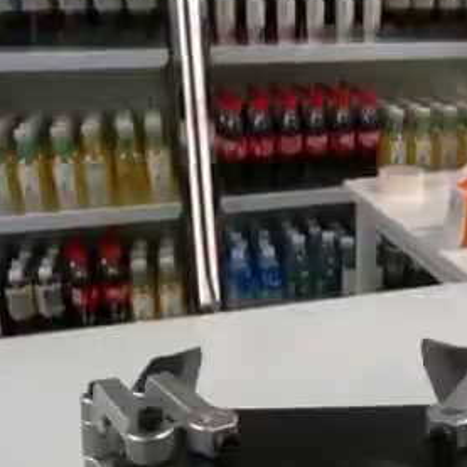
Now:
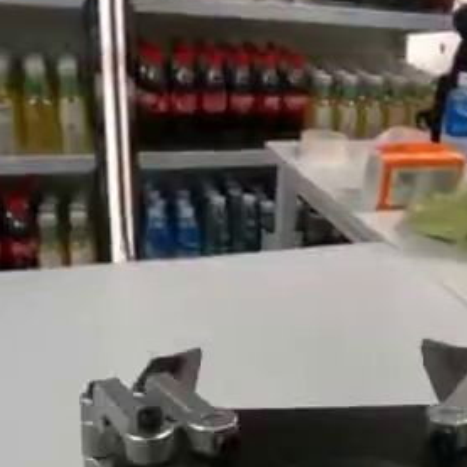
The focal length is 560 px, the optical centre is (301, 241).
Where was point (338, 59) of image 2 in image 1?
[409, 92]
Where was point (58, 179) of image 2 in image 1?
[148, 226]
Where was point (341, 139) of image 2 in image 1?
[418, 174]
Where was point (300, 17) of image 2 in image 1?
[372, 56]
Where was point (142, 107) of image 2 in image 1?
[223, 153]
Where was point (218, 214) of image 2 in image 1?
[298, 253]
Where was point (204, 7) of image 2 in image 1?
[279, 55]
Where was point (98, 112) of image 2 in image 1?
[182, 162]
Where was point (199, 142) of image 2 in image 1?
[278, 184]
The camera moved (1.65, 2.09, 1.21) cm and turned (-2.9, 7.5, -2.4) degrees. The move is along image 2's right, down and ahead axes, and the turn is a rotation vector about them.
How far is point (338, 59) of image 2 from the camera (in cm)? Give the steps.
Match in image 1: (409, 92)
Lens distortion: small
Without the rotation = (409, 92) rotated by (2.9, -7.5, 2.4) degrees = (342, 67)
Disparity in y = 67 - 59 = 8 px, too small to triangulate
Depth ≈ 174.5 cm
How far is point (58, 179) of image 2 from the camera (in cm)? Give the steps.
Match in image 1: (148, 226)
Lens distortion: small
Without the rotation = (148, 226) rotated by (2.9, -7.5, 2.4) degrees = (67, 188)
Disparity in x = 67 - 58 = 9 px, too small to triangulate
Depth ≈ 146.1 cm
